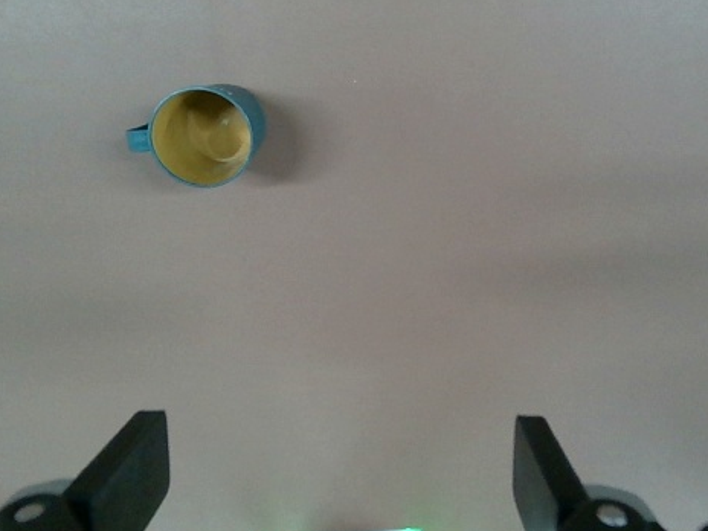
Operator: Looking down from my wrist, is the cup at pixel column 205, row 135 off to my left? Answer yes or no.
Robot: yes
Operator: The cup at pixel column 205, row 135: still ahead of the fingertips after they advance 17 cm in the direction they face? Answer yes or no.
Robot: yes
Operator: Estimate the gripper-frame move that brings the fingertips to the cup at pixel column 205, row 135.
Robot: left 15.7 cm, up 8.7 cm, forward 41.2 cm
